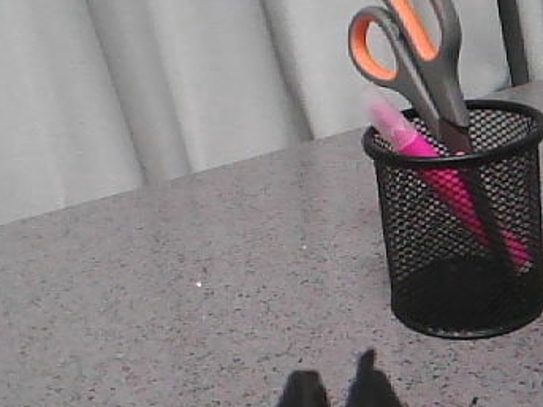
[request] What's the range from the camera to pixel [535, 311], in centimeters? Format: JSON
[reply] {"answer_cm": 37.4}
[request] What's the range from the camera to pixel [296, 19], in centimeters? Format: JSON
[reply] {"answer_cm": 66.4}
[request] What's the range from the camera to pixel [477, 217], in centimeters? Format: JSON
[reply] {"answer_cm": 35.6}
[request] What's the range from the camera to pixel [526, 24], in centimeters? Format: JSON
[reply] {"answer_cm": 74.4}
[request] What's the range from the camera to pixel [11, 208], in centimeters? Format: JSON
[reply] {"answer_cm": 64.7}
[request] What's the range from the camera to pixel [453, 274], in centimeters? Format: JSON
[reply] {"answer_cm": 37.1}
